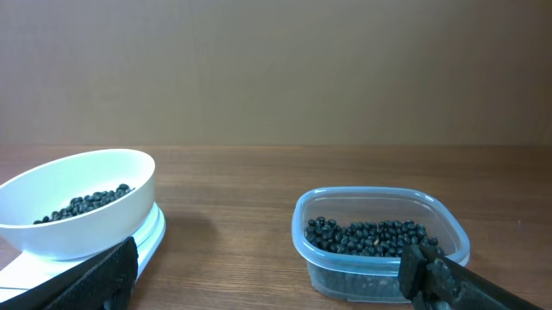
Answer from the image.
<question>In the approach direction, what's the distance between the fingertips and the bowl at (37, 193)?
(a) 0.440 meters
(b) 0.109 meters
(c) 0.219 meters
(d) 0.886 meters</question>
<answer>(c) 0.219 meters</answer>
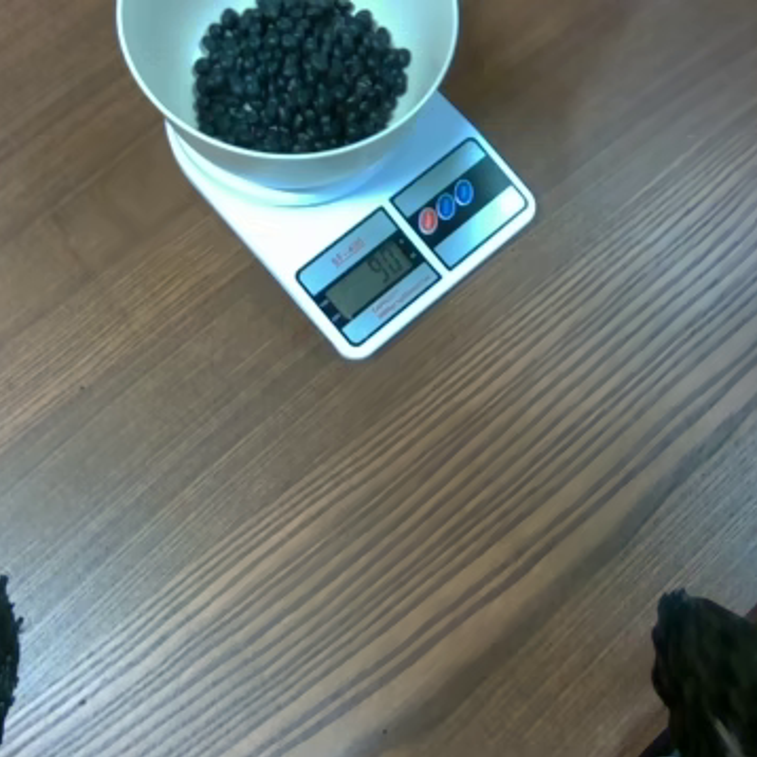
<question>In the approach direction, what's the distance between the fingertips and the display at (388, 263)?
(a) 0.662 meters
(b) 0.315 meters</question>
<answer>(b) 0.315 meters</answer>
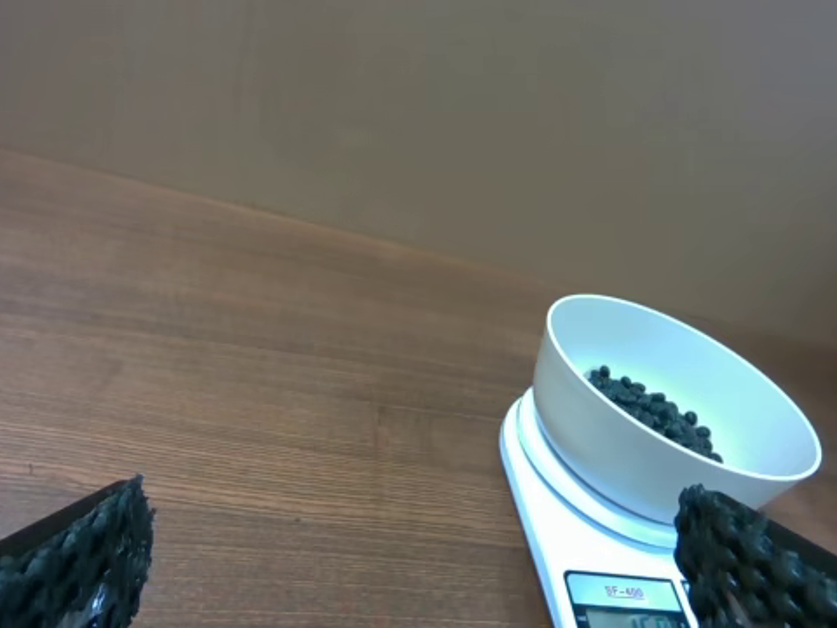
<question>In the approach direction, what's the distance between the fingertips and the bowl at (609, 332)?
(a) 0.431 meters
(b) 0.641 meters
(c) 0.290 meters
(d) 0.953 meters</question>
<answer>(c) 0.290 meters</answer>
